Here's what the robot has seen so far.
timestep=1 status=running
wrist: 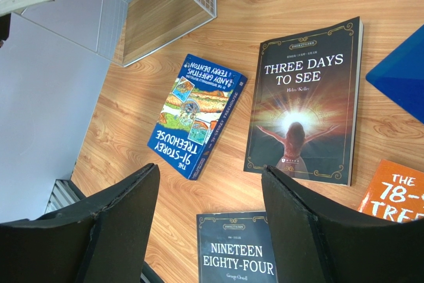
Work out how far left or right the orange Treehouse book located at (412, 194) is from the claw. right by 200 mm
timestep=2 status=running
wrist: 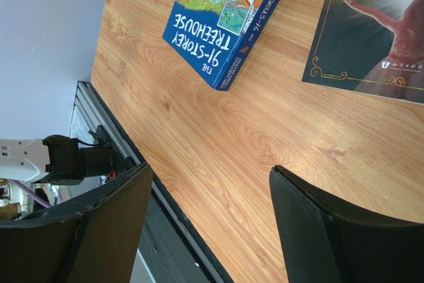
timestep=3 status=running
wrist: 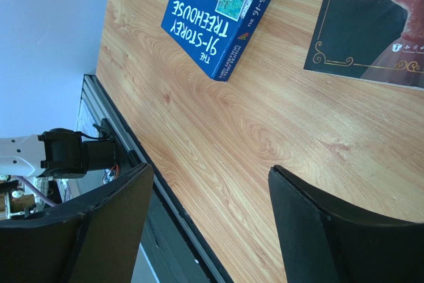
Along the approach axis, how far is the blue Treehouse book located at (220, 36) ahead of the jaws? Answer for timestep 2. 188 mm
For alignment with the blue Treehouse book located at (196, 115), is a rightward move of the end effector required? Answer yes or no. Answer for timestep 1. no
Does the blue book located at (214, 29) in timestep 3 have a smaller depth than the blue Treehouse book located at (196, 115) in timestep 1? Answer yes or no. yes
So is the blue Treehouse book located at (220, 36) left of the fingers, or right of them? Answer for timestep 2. right
